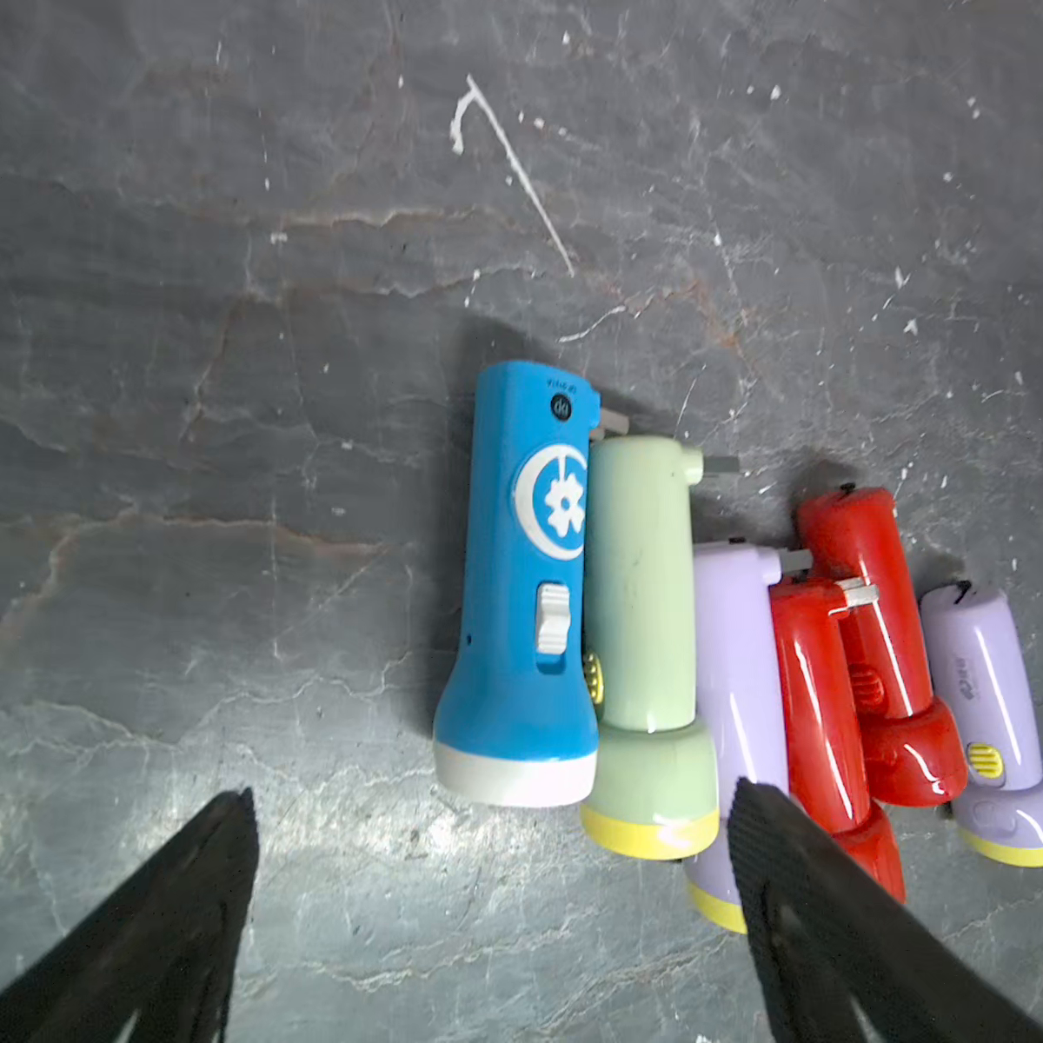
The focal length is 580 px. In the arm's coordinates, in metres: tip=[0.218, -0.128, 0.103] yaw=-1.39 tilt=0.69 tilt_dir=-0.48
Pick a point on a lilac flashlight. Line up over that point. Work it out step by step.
Lilac flashlight: pixel (1010, 806)
Going straight down, the gripper lands at: (359, 693)
Error right in the image ~ 0.305 m
Error up in the image ~ -0.078 m
Image right, in the arm's axes = (cos(yaw), sin(yaw)) = (cos(-1.39), sin(-1.39)) = (0.180, -0.984)
Image up, in the arm's axes = (-sin(yaw), cos(yaw)) = (0.984, 0.180)
Move = error right * image right + error up * image up = 0.305 * (0.180, -0.984) + (-0.078) * (0.984, 0.180) = (-0.022, -0.314) m
New position = tip + move = (0.218, -0.128) + (-0.022, -0.314) = (0.196, -0.442) m
Distance to move = sqrt((-0.022)**2 + (-0.314)**2) = 0.315 m
Lined up to begin with (within 0.02 m)? 0.315 >= 0.02, so no
